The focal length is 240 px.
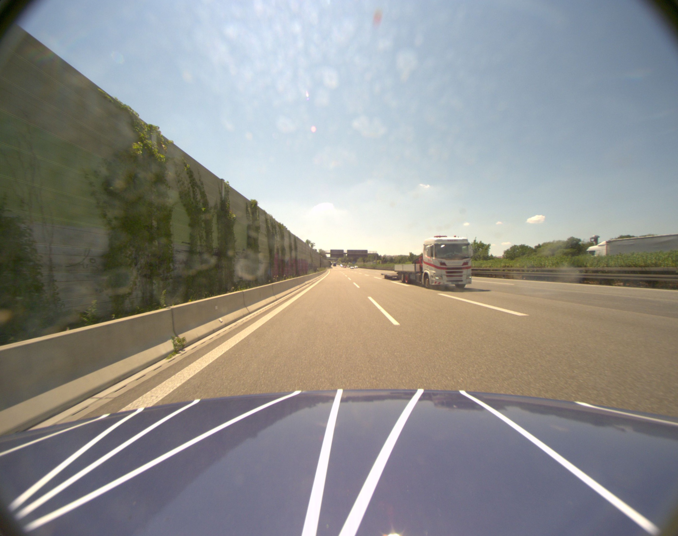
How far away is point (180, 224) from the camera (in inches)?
307

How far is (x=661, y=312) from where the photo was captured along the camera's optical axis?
25.5 feet

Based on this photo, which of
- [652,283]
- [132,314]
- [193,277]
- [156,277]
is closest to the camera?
[132,314]

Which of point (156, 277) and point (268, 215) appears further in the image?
point (268, 215)

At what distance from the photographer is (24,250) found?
3.88 meters

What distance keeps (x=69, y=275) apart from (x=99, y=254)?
29.0 inches

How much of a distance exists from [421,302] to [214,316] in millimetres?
8681

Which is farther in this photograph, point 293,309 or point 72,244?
point 293,309

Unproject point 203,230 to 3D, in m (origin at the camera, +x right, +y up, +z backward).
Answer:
(-5.22, 1.54, -9.12)

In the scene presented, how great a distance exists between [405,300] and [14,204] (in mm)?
12021

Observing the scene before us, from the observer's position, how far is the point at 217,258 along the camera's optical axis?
10.2 meters

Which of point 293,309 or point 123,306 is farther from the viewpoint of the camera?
point 293,309

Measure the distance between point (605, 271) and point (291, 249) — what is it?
2502cm

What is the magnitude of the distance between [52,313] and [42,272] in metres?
0.73

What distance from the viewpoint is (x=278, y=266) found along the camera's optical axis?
67.8 ft

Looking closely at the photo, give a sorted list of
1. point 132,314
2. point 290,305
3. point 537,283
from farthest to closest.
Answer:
point 537,283, point 290,305, point 132,314

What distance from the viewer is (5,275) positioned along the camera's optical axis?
11.6 feet

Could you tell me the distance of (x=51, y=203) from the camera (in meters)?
4.29

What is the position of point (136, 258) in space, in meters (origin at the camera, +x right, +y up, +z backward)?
(-5.20, 0.32, -6.08)

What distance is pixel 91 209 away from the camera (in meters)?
4.98

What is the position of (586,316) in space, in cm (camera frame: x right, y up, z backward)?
(772, -145, -747)

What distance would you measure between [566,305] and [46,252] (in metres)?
15.2

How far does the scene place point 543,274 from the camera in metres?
21.0
